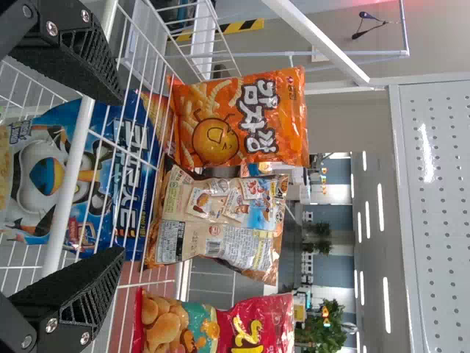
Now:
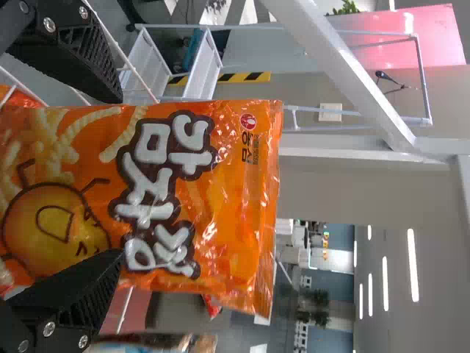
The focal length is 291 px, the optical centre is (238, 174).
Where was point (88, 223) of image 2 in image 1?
[229, 133]
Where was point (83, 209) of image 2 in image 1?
[227, 127]
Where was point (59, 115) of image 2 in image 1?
[204, 87]
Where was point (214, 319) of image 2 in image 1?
hidden
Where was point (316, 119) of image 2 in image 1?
[309, 61]
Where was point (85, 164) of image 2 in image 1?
[223, 108]
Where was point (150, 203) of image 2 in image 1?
[255, 121]
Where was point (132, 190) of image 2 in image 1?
[246, 117]
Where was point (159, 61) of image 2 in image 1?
[157, 19]
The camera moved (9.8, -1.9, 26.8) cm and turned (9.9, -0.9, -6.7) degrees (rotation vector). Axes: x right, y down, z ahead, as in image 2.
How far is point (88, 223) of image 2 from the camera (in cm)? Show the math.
Match in image 1: (229, 133)
Lens distortion: small
Corrected for the turn = (229, 133) rotated by (-9.9, 0.9, 6.7) degrees = (236, 183)
Disparity in x = 236 - 88 = 148 px
Pixels from centre = 236 - 238 = -2 px
Depth = (focal length · move right - pixels from centre · move ahead) / disparity = (291 · 9.8 - (-2) · 26.8) / 148 = (2851.8 - (-53.6)) / 148 = 2905.4 / 148 = 19.6 cm
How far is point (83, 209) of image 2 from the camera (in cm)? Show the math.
Match in image 1: (227, 127)
Lens distortion: small
Corrected for the turn = (227, 127) rotated by (-9.9, 0.9, 6.7) degrees = (234, 177)
Disparity in x = 234 - 83 = 151 px
Pixels from centre = 234 - 238 = -4 px
Depth = (focal length · move right - pixels from centre · move ahead) / disparity = (291 · 9.8 - (-4) · 26.8) / 151 = (2851.8 - (-107.2)) / 151 = 2959 / 151 = 19.6 cm
